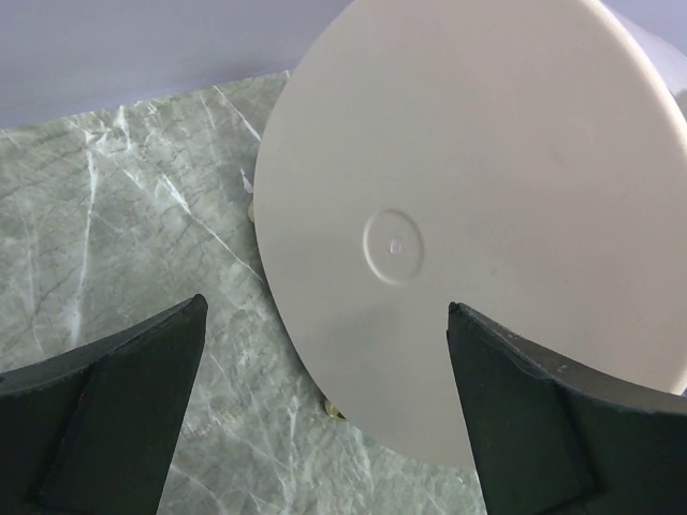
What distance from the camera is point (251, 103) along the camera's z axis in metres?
0.369

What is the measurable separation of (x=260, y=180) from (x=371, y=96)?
0.105 m

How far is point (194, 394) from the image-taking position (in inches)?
9.89

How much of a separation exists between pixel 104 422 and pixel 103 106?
0.867 feet

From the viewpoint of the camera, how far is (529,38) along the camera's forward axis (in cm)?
13.6

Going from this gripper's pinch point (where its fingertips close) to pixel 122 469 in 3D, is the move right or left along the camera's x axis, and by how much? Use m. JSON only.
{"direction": "left", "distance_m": 0.044}

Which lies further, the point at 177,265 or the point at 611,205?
the point at 177,265

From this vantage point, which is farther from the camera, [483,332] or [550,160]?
[550,160]

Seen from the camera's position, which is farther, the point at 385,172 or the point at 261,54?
the point at 261,54

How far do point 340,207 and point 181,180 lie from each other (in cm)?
14.2

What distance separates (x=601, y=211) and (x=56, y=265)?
0.858 ft

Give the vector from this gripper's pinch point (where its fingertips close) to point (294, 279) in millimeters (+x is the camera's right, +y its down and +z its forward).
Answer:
(-23, -6, 111)

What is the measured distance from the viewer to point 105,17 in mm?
237

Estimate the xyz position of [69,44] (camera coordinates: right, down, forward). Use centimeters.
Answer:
(-15.5, -12.3, 23.7)

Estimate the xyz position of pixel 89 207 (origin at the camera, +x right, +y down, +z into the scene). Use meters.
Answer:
(-0.154, -0.032, 0.253)

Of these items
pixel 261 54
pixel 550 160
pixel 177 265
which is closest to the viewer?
pixel 550 160

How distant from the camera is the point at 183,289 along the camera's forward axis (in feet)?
0.887

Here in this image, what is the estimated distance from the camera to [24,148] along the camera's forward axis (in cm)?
24.3

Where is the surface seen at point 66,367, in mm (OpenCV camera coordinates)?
(-56, 22, 84)

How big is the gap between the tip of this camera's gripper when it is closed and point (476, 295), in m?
0.064

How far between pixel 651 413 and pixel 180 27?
327 mm

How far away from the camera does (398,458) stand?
325mm

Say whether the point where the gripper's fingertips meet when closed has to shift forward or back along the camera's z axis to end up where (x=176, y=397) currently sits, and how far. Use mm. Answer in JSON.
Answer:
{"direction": "back", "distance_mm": 26}

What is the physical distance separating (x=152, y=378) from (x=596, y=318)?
13.8cm

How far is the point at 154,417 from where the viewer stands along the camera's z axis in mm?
109

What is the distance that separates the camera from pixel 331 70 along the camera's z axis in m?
0.203

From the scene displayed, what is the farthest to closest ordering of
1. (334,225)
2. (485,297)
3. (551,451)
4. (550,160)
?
(334,225) → (485,297) → (550,160) → (551,451)
